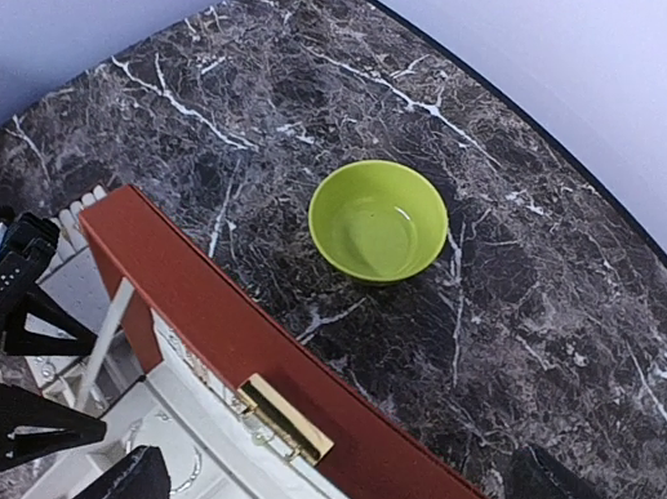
### How far is it from the lime-green bowl at 379,221 over to the raised lid at 225,321? Round it.
I'd say 0.27 metres.

### hey which is further back, the raised lid at 225,321 or the lime-green bowl at 379,221
The lime-green bowl is farther.

### Now find how far point 243,445 is from the gold fitting at 283,418. Round it.
Straight line: 0.15 metres.

### I wonder if the gold fitting at 283,418 is further away from the camera than point 599,218.
no

### Which one is closer up, point 310,150 or point 216,404?
Point 216,404 is closest.

### How far from the camera would you say point 69,185 is? Round it.
Maybe 0.43 metres.

### Say how much deeper point 550,271 sits than point 243,445. Round it.
I'd say 0.14 metres.

